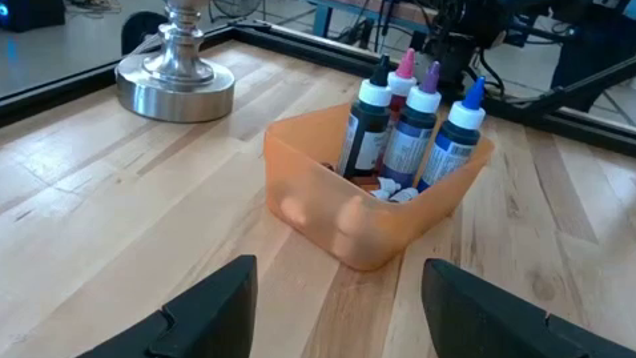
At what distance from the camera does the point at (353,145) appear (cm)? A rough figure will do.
about 39 centimeters

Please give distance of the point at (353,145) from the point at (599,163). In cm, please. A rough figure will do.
about 47 centimeters

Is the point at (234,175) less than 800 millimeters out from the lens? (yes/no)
yes

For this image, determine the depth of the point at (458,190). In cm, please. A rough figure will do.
about 40 centimeters

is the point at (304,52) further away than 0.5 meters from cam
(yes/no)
yes

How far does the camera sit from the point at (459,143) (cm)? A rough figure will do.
about 38 centimeters

